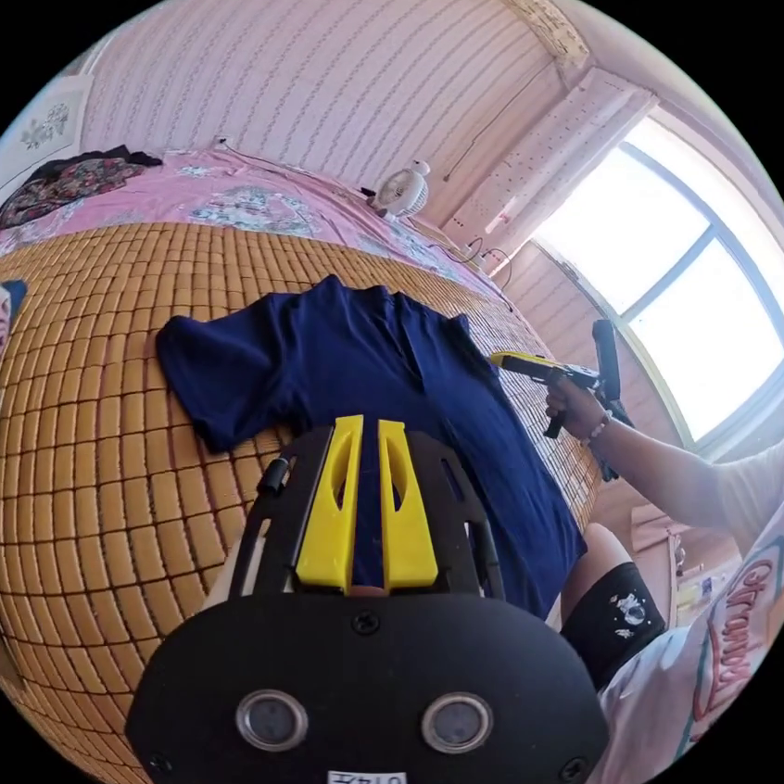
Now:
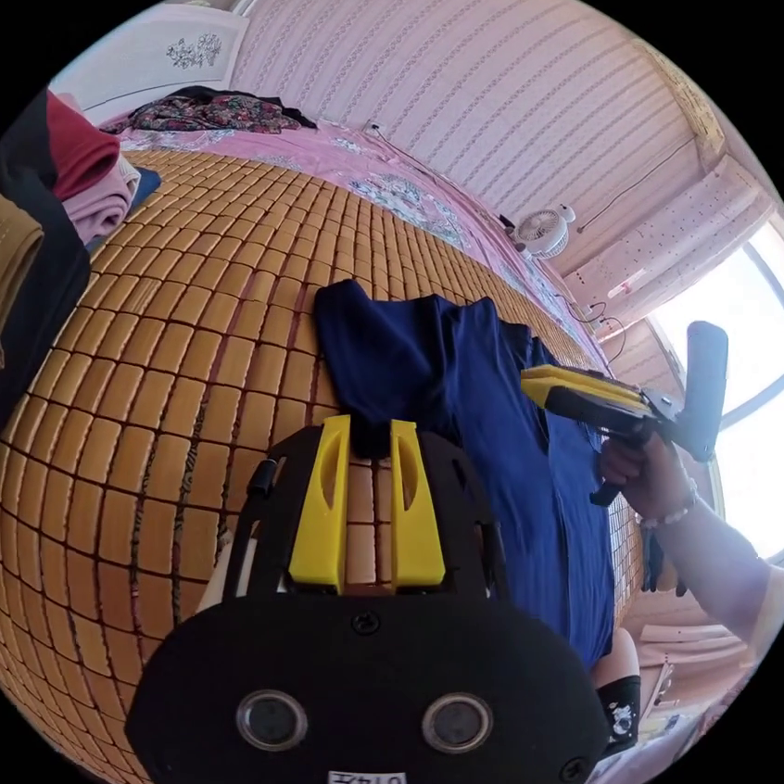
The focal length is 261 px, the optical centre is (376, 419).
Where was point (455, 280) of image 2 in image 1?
[300, 269]
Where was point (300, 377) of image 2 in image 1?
[157, 410]
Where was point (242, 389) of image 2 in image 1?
[118, 436]
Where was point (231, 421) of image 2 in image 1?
[116, 462]
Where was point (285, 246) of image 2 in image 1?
[131, 304]
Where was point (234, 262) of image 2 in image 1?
[93, 336]
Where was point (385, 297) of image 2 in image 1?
[224, 313]
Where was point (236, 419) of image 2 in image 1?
[119, 460]
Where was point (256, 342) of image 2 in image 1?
[120, 396]
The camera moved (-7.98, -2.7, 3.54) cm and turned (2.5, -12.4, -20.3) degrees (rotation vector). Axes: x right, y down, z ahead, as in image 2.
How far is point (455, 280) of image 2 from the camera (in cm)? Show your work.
Same point in image 1: (300, 269)
Lens distortion: too large to triangulate
Depth by eye ≈ 38.6 cm
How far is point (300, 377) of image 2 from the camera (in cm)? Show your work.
Same point in image 1: (157, 410)
Lens distortion: too large to triangulate
Depth by eye ≈ 18.0 cm
